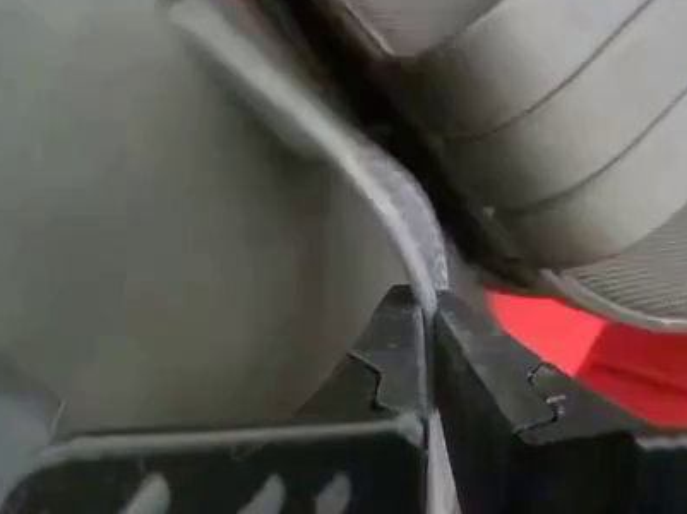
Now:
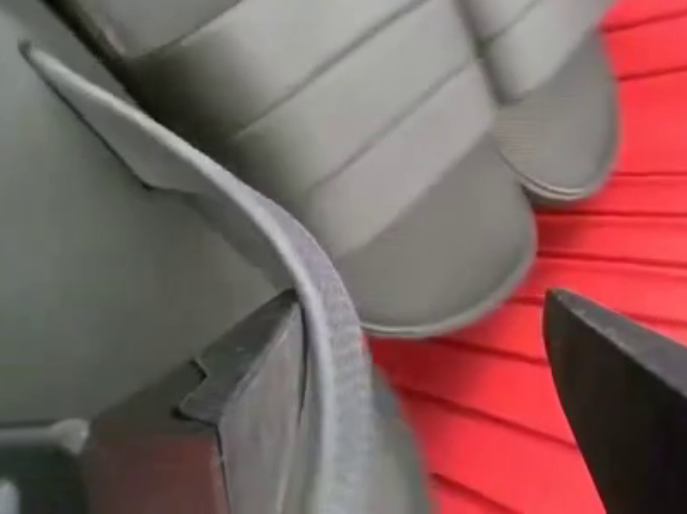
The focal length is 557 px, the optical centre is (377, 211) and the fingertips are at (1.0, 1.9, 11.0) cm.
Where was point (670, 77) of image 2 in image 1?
out of view
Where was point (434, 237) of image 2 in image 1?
out of view
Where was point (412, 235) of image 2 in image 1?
out of view
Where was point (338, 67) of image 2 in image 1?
[620, 40]
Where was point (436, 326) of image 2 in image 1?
out of view
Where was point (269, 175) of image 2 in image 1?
[532, 174]
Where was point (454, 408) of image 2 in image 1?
out of view
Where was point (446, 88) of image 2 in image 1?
out of view
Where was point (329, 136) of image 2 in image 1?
[610, 119]
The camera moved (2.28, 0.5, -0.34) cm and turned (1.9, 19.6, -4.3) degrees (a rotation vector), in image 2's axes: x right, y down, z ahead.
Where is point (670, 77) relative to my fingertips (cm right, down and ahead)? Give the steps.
Match in image 1: out of view, so can't triangulate
Depth by eye ~ 28.0 cm
Right of the camera ~ 14.9 cm
Down from the camera ~ -6.8 cm
Offset = (right, down, depth) - fingertips = (14.9, -6.8, 28.0) - (1.0, 1.9, 11.0) = (13.9, -8.7, 17.0) cm
Between the fingers? no
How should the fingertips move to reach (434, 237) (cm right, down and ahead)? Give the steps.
Match in image 1: out of view, so can't triangulate
Depth by eye ~ 19.5 cm
Right of the camera = (x - centre x) * depth / focal length = (434 - 377) * 19.5 / 557 = 2.0 cm
Down from the camera = (y - centre y) * depth / focal length = (237 - 211) * 19.5 / 557 = 0.9 cm
Offset = (right, down, depth) - fingertips = (2.0, 0.9, 19.5) - (1.0, 1.9, 11.0) = (1.0, -1.0, 8.5) cm
Between the fingers? no
